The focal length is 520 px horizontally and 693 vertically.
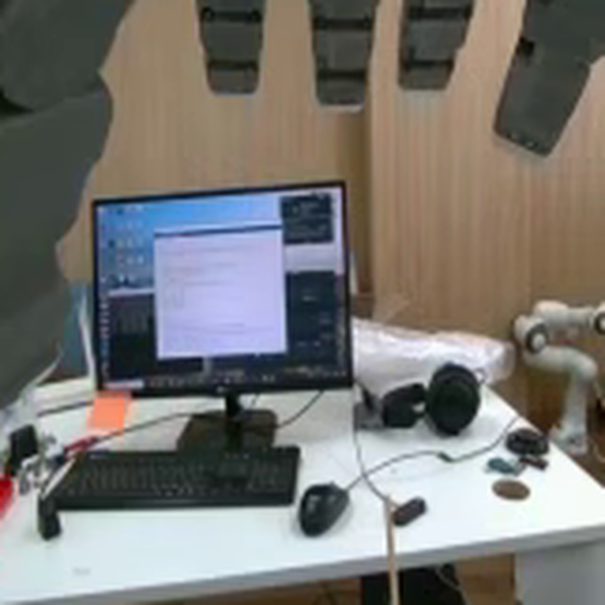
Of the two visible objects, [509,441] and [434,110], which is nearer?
[509,441]

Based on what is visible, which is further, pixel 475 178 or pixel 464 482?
pixel 475 178

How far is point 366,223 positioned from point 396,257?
0.918 feet

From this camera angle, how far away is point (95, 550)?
78.7cm

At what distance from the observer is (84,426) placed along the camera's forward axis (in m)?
1.189

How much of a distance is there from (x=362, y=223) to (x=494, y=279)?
2.357 ft

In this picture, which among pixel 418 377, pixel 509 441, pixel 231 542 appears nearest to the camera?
pixel 231 542

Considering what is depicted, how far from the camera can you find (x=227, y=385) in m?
1.063

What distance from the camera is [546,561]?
78.9 centimetres

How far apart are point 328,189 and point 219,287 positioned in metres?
0.270

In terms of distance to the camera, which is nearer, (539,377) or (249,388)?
(249,388)

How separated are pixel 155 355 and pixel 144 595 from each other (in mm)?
434

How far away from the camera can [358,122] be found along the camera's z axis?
270.9 cm

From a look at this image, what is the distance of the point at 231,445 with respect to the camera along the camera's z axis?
1.033 meters

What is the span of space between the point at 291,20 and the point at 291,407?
6.278 ft

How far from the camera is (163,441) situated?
3.548 feet

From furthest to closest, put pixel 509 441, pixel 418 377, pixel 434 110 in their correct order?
pixel 434 110, pixel 418 377, pixel 509 441

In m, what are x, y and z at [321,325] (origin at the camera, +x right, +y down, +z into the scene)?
(0.039, 0.034, 1.052)

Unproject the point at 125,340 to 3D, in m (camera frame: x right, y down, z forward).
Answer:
(-0.367, 0.058, 1.079)

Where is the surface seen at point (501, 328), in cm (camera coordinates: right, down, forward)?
(104.1, 10.2, 267.7)

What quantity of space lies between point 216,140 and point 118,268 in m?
1.711

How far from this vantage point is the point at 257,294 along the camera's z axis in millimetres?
1061

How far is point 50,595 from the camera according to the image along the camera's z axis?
2.311 ft
